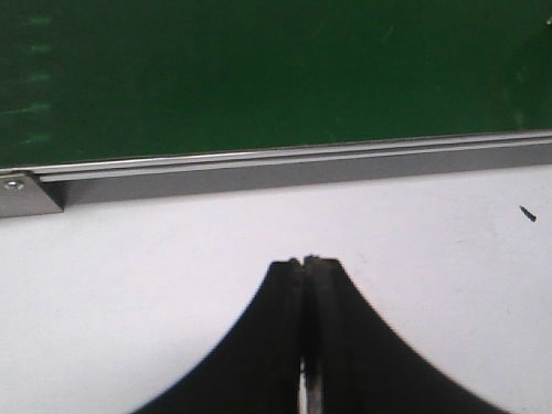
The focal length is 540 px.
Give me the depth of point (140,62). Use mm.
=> about 264 millimetres
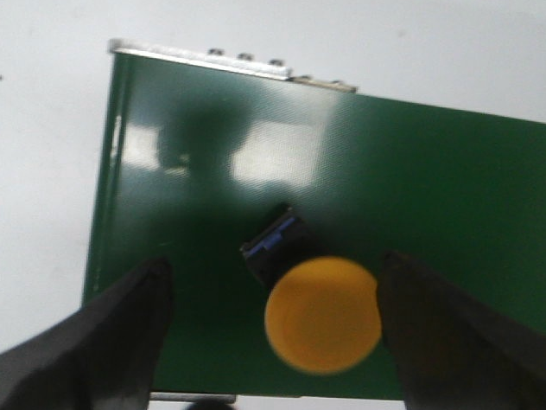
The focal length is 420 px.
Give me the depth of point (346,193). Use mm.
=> about 203 millimetres
